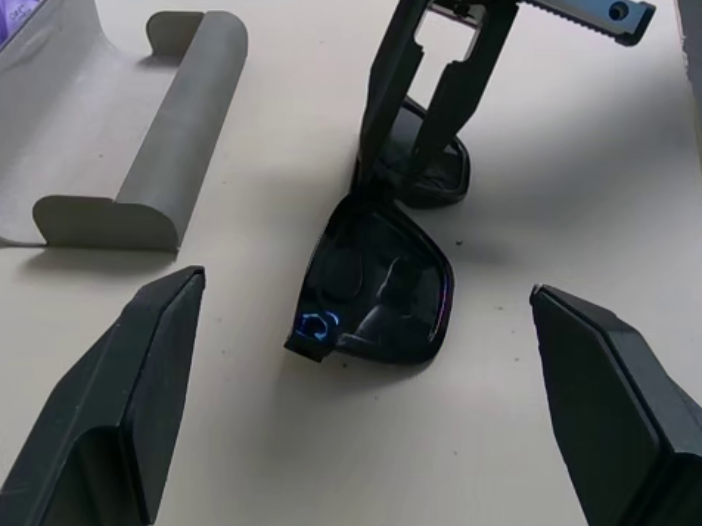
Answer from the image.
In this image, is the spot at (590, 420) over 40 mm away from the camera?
Yes.

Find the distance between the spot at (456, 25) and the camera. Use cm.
37.0 cm.

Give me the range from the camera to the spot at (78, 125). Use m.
0.294 m.

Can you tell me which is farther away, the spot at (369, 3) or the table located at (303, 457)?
The spot at (369, 3).

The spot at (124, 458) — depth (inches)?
3.1 in.

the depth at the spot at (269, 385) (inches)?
7.9 in.

